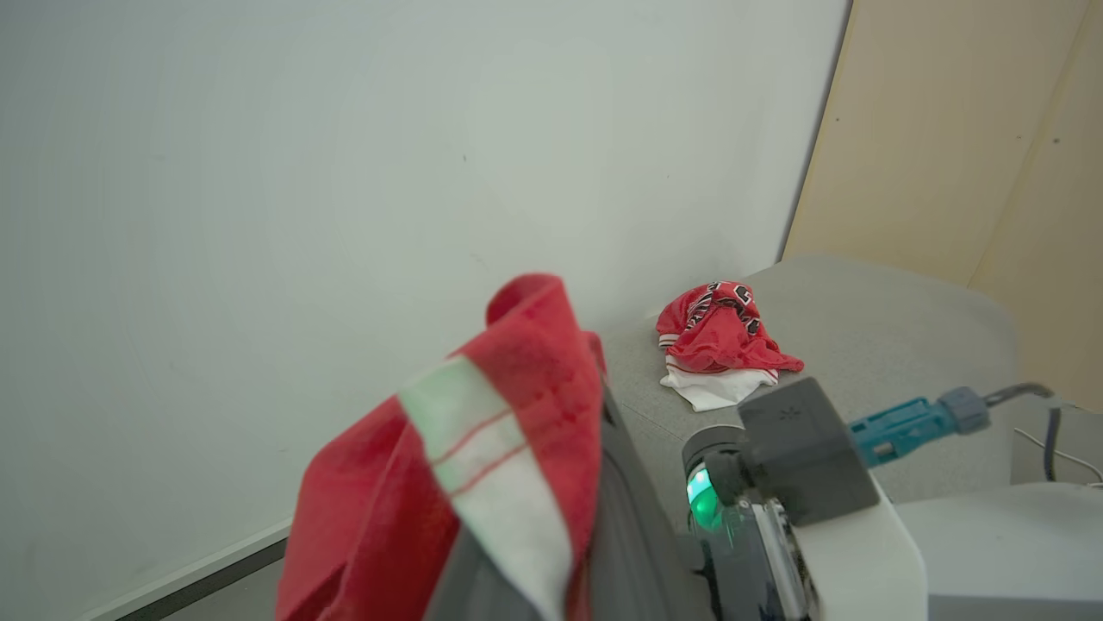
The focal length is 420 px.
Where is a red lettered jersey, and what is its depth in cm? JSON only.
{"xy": [719, 331], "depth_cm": 52.7}
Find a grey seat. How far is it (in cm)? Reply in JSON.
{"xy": [878, 318], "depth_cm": 70.9}
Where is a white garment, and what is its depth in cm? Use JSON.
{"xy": [711, 392], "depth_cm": 54.0}
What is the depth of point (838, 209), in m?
1.33
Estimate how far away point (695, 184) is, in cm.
109.9
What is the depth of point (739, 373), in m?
0.54
